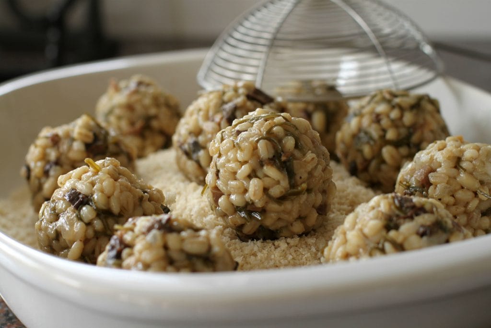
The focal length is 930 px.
Straight-line distance, the spot at (137,278) to the round rice ball located at (393,227): 0.093 metres.
As far as I can tell, the round rice ball located at (393,227) is 0.327 metres from the camera.
A string stretched from the spot at (183,235) to the spot at (247,180) would measure 0.054 metres.
